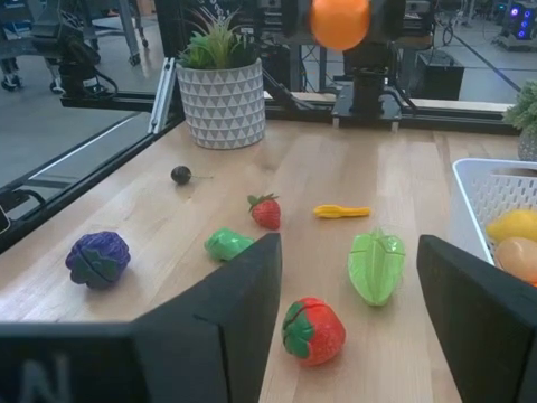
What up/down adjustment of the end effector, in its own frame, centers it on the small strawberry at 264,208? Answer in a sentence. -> Shift 93mm down.
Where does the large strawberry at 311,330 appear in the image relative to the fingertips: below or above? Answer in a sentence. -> In the image, the large strawberry at 311,330 is below the fingertips.
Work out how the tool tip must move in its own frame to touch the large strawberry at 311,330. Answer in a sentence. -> It's 12mm to the left, 115mm down and 106mm forward in the gripper's frame.
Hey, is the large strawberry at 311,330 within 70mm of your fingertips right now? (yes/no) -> No
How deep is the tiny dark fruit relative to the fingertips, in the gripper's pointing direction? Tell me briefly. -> 367mm forward.
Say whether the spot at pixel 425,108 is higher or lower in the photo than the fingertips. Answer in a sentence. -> In the photo, the spot at pixel 425,108 appears higher than the fingertips.
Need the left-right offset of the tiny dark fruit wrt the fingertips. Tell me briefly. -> Roughly 189mm to the left.
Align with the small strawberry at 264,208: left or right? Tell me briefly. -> Confirmed: left.
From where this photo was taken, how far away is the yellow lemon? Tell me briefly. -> Roughly 350mm from the viewpoint.
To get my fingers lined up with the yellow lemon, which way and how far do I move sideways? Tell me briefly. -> About 191mm to the right.
